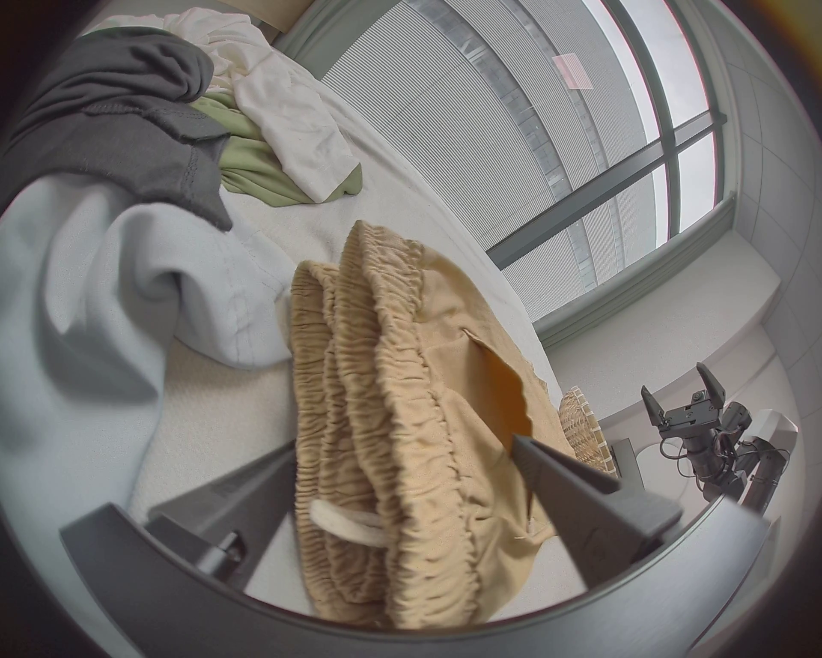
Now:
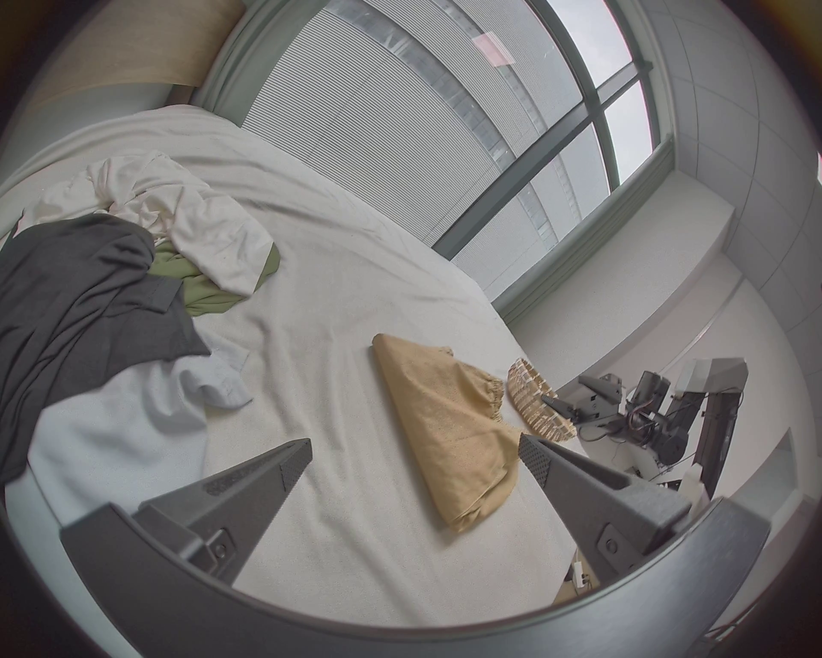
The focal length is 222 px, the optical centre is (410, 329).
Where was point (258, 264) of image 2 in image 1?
[340, 171]
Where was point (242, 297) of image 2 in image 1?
[308, 199]
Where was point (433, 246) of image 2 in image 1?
[486, 251]
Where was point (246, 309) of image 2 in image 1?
[310, 219]
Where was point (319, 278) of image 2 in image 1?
[402, 227]
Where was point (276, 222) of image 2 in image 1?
[358, 154]
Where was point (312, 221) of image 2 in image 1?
[392, 174]
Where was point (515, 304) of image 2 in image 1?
[550, 333]
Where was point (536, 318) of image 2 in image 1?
[566, 353]
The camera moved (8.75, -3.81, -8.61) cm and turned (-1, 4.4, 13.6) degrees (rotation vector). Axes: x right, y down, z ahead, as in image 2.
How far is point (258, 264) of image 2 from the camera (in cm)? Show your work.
In image 1: (340, 171)
Lens distortion: too large to triangulate
Depth ≈ 23.9 cm
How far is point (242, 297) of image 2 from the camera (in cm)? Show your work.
In image 1: (308, 199)
Lens distortion: too large to triangulate
Depth ≈ 21.5 cm
